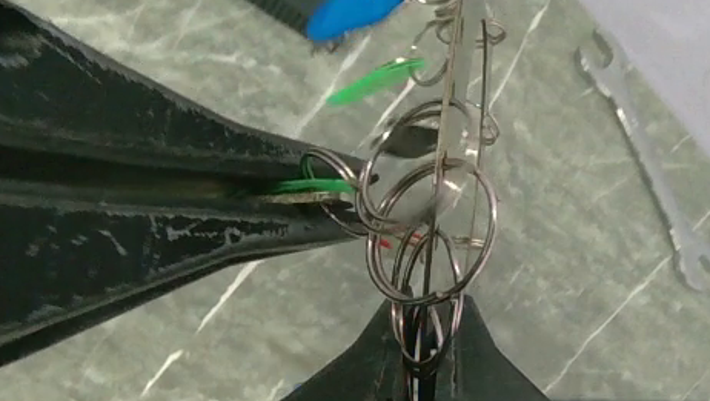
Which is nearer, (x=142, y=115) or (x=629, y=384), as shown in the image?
(x=142, y=115)

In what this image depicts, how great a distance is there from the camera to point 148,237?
0.098 m

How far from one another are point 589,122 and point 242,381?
0.316 meters

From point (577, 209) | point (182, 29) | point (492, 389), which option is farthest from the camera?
point (577, 209)

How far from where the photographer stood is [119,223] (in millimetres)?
95

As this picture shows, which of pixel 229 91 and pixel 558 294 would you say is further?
pixel 558 294

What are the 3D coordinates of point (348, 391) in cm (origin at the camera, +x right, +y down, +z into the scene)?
(-0.1, 2.5, 8.7)

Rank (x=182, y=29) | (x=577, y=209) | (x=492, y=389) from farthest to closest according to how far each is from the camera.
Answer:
(x=577, y=209)
(x=182, y=29)
(x=492, y=389)

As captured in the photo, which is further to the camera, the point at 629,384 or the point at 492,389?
the point at 629,384

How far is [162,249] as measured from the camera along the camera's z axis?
3.92 inches

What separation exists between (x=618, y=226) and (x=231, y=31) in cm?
30.9

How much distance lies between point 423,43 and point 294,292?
190 mm

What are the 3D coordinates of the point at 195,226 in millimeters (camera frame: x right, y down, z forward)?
(-23, 4, 105)

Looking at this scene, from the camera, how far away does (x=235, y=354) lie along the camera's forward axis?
373 millimetres

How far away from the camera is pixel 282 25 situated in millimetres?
419

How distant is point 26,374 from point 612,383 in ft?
1.201

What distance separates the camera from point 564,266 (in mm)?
465

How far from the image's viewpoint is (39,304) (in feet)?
0.273

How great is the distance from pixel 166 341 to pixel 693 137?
0.445 metres

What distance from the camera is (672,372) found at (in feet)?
1.590

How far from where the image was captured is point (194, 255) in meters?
0.104

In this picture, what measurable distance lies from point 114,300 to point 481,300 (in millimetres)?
364

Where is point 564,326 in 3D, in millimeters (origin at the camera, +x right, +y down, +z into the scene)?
(149, 90, 456)
